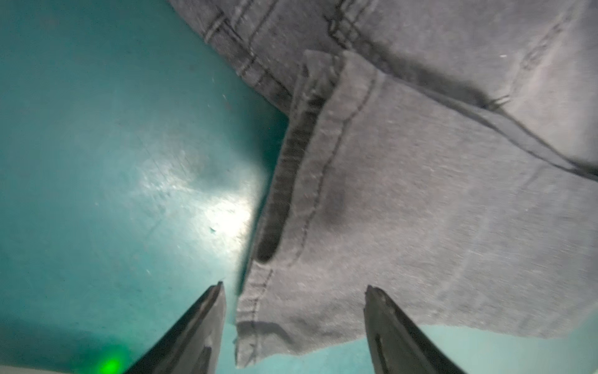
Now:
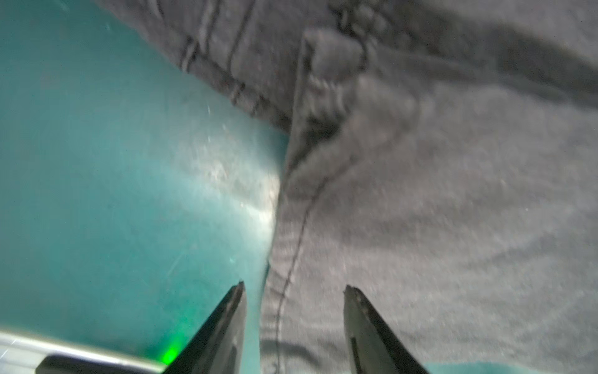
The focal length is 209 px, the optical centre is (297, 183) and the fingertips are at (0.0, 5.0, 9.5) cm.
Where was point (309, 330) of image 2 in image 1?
[283, 309]
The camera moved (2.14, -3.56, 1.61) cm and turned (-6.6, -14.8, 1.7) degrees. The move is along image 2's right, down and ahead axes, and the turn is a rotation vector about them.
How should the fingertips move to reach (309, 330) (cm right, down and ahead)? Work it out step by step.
Match in image 1: (283, 309)
Lens distortion: small
With the camera's turn undone = (283, 309) rotated by (6.6, 14.8, -1.7) degrees = (340, 280)
Parallax in y = 280 − 330 = -50 px
Pixels from centre = 280 − 183 = 97 px
Depth = (focal length × move down − pixels from centre × move ahead) ÷ parallax = (209 × (-3.56) − 97 × 1.61) ÷ (-50) = (-744.04 − 156.17) ÷ (-50) = -900.21 ÷ (-50) = 18.0 cm
Right of the camera ≈ 1.0 cm
Down from the camera ≈ 11.8 cm
Offset = (right, down, depth) − fingertips = (1.0, 11.8, 18.0) − (0.0, 5.0, 9.5) = (1.0, 6.8, 8.5) cm
If I closed now, would that point be between the fingertips? no
